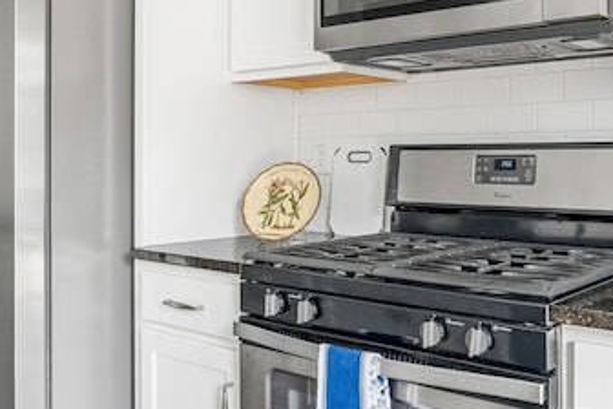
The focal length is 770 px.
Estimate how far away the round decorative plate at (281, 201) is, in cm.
236.7
